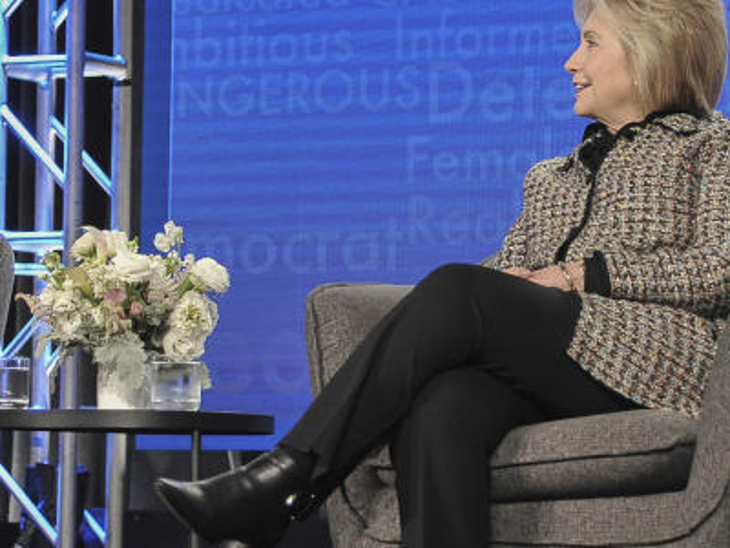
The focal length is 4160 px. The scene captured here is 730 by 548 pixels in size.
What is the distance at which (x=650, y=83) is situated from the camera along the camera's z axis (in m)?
6.30

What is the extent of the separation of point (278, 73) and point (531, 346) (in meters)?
4.76

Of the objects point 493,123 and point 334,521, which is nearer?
point 334,521

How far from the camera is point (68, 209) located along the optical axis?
31.8ft

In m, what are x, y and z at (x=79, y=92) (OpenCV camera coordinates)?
(-0.68, -0.43, 9.81)

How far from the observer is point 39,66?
1006 centimetres

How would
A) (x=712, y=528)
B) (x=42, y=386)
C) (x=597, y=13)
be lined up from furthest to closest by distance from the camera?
1. (x=42, y=386)
2. (x=597, y=13)
3. (x=712, y=528)

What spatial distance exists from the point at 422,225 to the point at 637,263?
399 centimetres

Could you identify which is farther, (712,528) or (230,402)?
(230,402)

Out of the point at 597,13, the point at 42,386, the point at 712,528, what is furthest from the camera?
the point at 42,386

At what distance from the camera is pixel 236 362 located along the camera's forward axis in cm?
1024

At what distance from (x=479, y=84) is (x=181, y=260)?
11.5 ft

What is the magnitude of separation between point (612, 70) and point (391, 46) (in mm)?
3728

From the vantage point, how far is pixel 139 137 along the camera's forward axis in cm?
1093

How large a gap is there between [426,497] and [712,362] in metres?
0.58

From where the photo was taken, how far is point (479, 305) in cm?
559

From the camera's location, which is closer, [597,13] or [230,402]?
[597,13]

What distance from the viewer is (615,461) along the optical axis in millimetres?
5424

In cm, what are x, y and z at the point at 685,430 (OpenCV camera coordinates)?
(42, 20, 543)

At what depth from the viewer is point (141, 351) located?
6.21m

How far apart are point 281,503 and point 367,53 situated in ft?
15.9

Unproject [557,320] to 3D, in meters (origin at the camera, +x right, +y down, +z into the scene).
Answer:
(0.26, 0.06, 5.69)

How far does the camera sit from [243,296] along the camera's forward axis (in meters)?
10.3
